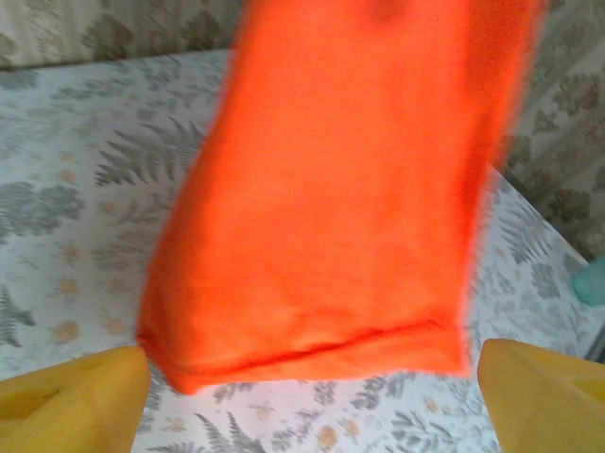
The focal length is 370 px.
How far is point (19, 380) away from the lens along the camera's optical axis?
74mm

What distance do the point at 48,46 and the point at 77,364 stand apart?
0.539 m

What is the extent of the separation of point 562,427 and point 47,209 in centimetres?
43.8

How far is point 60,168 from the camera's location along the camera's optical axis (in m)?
0.400

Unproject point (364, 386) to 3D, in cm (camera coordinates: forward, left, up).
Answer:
(38.0, -6.1, -16.5)

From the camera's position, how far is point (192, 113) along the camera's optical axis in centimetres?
51.0

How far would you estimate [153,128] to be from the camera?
47.3cm

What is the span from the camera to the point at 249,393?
0.341 metres

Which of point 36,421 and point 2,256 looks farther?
point 2,256

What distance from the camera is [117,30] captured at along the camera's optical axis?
49.9cm

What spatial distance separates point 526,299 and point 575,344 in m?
0.087

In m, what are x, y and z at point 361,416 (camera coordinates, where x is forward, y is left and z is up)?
(0.363, -0.055, -0.188)

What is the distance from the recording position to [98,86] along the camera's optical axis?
0.481 metres

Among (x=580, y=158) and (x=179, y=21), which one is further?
(x=580, y=158)

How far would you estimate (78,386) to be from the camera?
0.232 feet

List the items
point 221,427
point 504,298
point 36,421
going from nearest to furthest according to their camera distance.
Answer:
point 36,421 → point 221,427 → point 504,298

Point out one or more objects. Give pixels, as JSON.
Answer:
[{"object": "t-shirt", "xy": [331, 188]}]

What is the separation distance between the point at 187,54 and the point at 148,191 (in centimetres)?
27.8
